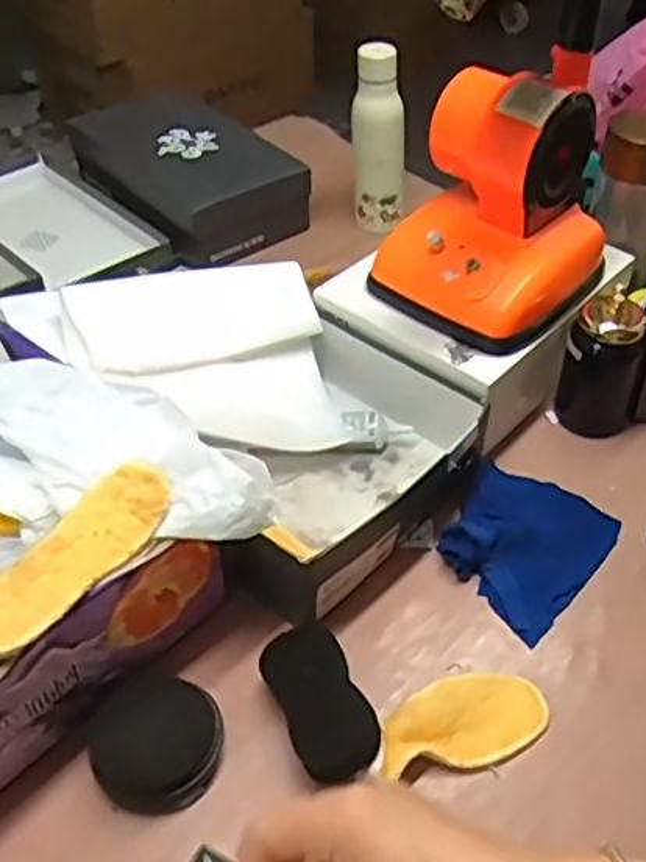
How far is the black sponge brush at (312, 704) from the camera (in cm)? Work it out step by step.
Edges: (285, 631), (357, 777)
Real span parallel to the image plane ≈ 12.3 cm
Apparent span = √((357 − 285)² + (777 − 631)²) = 163 px
Focal length ≈ 880 px
Depth = focal length × real span ÷ apparent span = 880 × 12.3 ÷ 163 = 66.4 cm
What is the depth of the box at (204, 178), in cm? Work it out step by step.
Edges: (86, 113), (285, 239)
Real span parallel to the image plane ≈ 30.9 cm
Apparent span = √((285 − 86)² + (239 − 113)²) = 236 px
Depth = focal length × real span ÷ apparent span = 880 × 30.9 ÷ 236 = 115.2 cm
